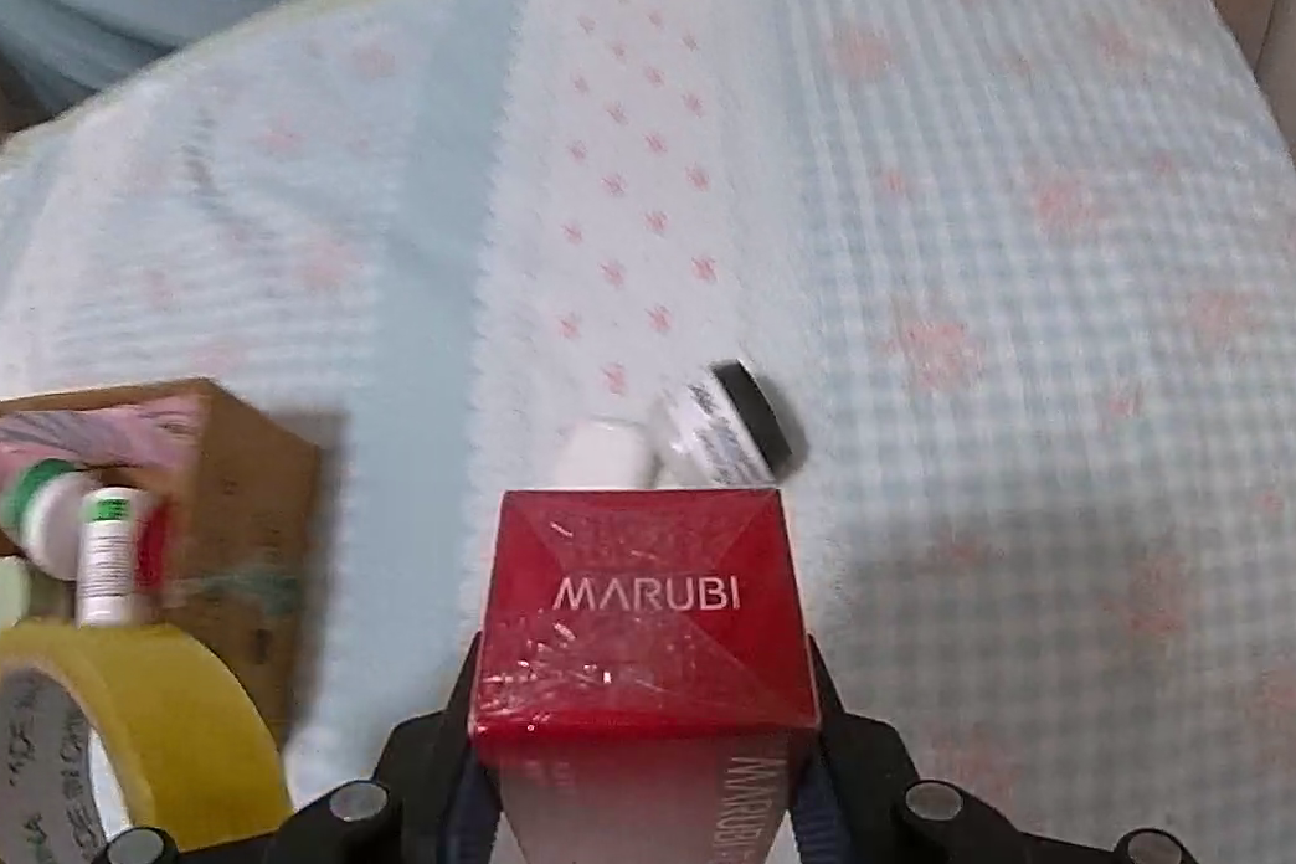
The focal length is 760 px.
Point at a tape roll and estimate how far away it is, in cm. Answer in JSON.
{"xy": [191, 755], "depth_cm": 11.7}
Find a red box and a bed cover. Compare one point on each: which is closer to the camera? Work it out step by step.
Red box: pixel (639, 699), depth ≈ 8.3 cm
Bed cover: pixel (936, 162), depth ≈ 37.1 cm
Comparison: 8.3 < 37.1
Closer to the camera: red box
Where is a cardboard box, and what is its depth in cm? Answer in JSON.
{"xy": [240, 519], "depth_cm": 32.8}
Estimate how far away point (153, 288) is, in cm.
49.3
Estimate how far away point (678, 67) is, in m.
0.436
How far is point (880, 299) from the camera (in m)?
0.353
